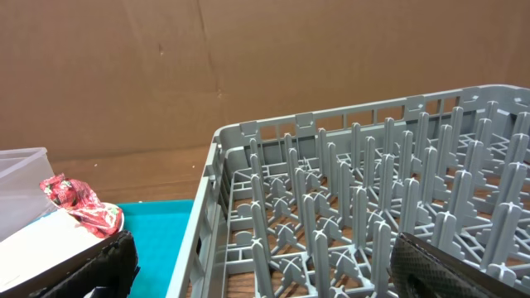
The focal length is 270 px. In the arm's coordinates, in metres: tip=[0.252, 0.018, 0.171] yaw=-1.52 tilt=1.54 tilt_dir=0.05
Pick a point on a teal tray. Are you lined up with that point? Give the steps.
Teal tray: at (155, 218)
Going straight down, the gripper lands: below the image
Error right in the image ≈ -0.198 m
Error up in the image ≈ 0.255 m
Image right, in the arm's axes = (cos(yaw), sin(yaw)) = (cos(-1.52), sin(-1.52)) = (0.051, -0.999)
Image up, in the arm's axes = (-sin(yaw), cos(yaw)) = (0.999, 0.051)
Move = error right × image right + error up × image up = -0.198 × (0.051, -0.999) + 0.255 × (0.999, 0.051) = (0.245, 0.211) m
New position = tip + move = (0.252, 0.018) + (0.245, 0.211) = (0.497, 0.229) m
Distance to move = √(0.245² + 0.211²) = 0.323 m
Lined up (within 0.02 m)? 0.323 ≥ 0.02, so no
